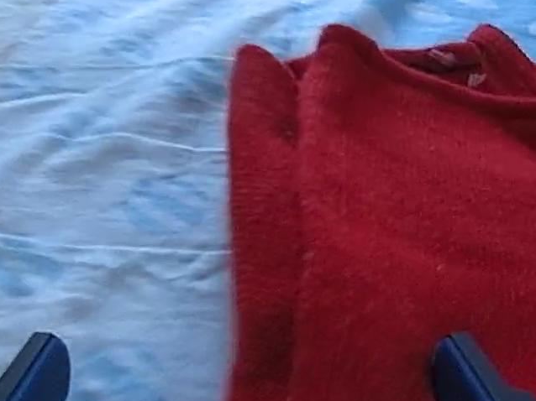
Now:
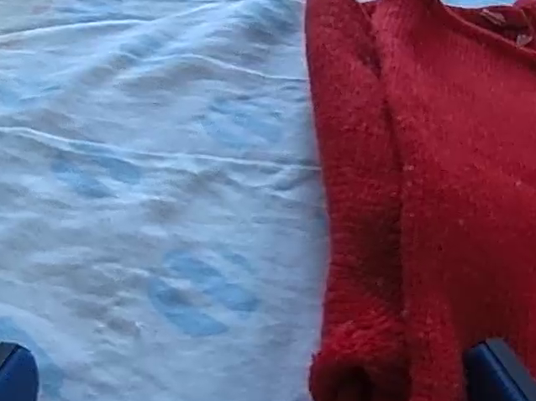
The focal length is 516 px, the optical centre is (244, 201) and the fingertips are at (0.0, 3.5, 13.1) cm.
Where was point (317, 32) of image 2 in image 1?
[237, 107]
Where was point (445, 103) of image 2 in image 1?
[367, 177]
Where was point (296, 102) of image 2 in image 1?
[221, 177]
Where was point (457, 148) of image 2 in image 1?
[373, 230]
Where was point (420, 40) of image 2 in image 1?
[350, 102]
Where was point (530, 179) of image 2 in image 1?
[459, 257]
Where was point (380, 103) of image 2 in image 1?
[292, 187]
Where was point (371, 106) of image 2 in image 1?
[281, 191]
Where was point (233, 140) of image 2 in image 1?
[154, 227]
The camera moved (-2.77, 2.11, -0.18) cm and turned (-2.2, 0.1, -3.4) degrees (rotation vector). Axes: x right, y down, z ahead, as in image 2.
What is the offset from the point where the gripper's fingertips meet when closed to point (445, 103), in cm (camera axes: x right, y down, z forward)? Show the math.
Same point in image 1: (367, 177)
Lens distortion: too large to triangulate
Depth by eye: about 15.8 cm
Right of the camera: about 6.6 cm
Down from the camera: about -3.2 cm
Offset = (right, down, depth) - fingertips = (6.6, -3.2, 15.8) - (0.0, 3.5, 13.1) = (6.6, -6.7, 2.7) cm
Between the fingers? no
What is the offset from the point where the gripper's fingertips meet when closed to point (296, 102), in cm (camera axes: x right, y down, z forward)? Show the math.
Same point in image 1: (221, 177)
Lens distortion: small
Without the rotation = (221, 177) rotated by (2.2, -0.1, 3.4) degrees = (222, 156)
Shift in x = 222 - 296 = -74 px
Pixels from centre = 222 - 244 = -22 px
Depth = (focal length * move right - pixels from centre * move ahead) / shift = (516 * (-2.77) - (-22) * (-0.18)) / (-74) = (-1429.32 - 3.96) / (-74) = -1433.28 / (-74) = 19.4 cm
Right of the camera = (x - centre x) * depth / focal length = (296 - 244) * 19.4 / 516 = 2.0 cm
Down from the camera = (y - centre y) * depth / focal length = (102 - 201) * 19.4 / 516 = -3.7 cm
Offset = (right, down, depth) - fingertips = (2.0, -3.7, 19.4) - (0.0, 3.5, 13.1) = (2.0, -7.2, 6.3) cm
Between the fingers? no
